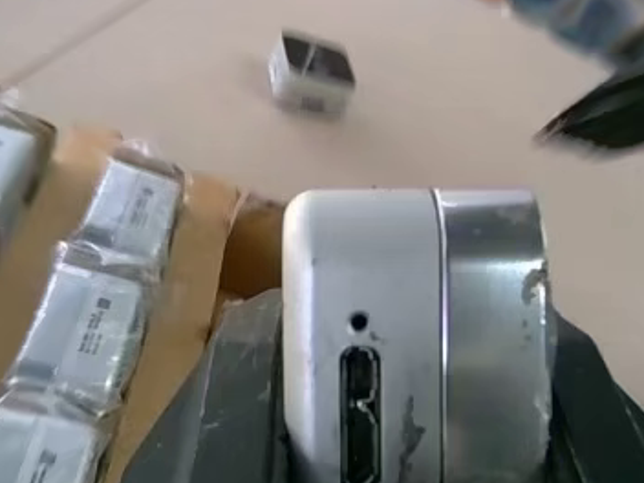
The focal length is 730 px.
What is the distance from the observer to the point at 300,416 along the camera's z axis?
65mm

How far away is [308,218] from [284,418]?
0.019m

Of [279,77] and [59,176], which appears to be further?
[279,77]

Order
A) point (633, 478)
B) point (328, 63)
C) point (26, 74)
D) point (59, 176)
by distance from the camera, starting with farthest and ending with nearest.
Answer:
1. point (328, 63)
2. point (26, 74)
3. point (59, 176)
4. point (633, 478)

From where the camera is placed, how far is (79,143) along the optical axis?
0.750ft

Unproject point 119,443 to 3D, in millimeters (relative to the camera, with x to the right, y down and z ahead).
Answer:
(-45, 46, 161)

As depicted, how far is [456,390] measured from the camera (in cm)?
6.4

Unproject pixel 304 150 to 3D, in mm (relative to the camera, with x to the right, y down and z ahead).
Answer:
(-8, -43, 346)

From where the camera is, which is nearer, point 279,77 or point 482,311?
point 482,311

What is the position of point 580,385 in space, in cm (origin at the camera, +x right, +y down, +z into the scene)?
(2.5, 1.4, 6.9)

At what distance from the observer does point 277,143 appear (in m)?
0.341

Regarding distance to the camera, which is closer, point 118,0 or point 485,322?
point 485,322

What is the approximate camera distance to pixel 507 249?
67 mm

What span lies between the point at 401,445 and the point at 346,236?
0.020 m

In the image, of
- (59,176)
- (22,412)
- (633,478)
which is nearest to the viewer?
(633,478)

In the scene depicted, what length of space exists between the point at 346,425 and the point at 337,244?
0.054 feet

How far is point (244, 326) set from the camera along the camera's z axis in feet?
0.254

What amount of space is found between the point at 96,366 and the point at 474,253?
122 millimetres

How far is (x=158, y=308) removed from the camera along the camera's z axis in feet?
0.636

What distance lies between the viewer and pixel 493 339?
0.065 m

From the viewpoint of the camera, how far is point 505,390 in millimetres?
64
